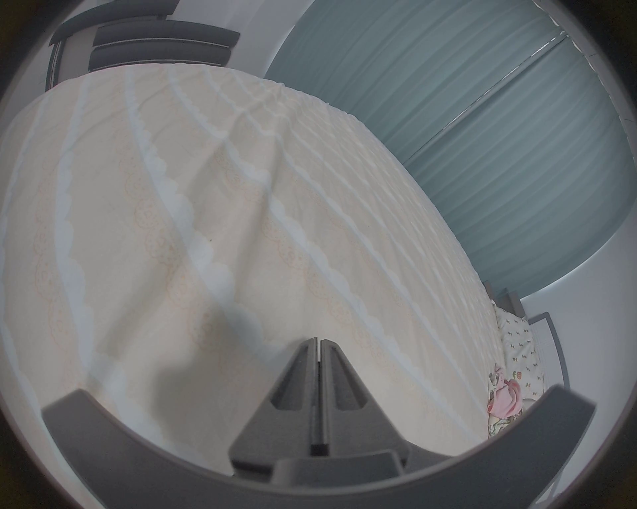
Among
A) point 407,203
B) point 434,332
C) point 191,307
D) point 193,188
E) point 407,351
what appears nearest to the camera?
point 191,307

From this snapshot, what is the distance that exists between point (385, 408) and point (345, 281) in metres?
0.119

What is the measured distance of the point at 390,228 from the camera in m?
0.274

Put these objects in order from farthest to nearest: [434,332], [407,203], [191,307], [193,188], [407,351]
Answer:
[407,203]
[434,332]
[407,351]
[193,188]
[191,307]

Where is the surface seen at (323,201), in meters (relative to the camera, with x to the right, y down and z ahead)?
(0.008, -0.062, 0.194)

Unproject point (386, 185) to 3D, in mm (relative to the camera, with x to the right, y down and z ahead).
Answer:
(173, -174, 397)

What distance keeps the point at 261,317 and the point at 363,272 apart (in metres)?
0.113

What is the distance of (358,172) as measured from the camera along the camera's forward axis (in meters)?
0.317

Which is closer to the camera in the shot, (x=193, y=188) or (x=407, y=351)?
(x=193, y=188)

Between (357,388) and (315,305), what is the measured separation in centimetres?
7.2

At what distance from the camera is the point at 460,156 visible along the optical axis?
0.920 m

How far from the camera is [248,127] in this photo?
0.184 meters

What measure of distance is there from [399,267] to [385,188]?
236 mm

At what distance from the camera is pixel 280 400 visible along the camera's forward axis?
0.049 meters

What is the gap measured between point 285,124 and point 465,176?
1.404 metres

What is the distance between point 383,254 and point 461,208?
4.605ft

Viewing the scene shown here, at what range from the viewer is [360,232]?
0.677 ft

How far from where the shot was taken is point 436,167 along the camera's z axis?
1.056 metres

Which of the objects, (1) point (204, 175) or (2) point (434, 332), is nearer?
(1) point (204, 175)

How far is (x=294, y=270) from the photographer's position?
0.415 feet

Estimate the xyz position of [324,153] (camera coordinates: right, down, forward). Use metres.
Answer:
(0.013, -0.177, 0.273)

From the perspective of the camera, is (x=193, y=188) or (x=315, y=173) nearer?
(x=193, y=188)

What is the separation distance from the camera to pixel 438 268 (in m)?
0.342
